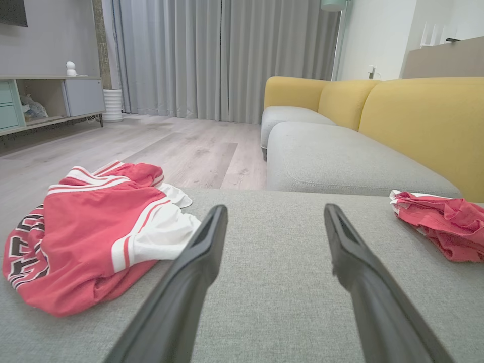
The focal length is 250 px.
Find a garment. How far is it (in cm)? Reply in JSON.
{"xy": [109, 225], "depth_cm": 27.7}
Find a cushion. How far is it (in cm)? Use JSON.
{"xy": [324, 159], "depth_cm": 78.9}
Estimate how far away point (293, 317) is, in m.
0.220
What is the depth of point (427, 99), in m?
1.001
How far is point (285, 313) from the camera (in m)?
0.223
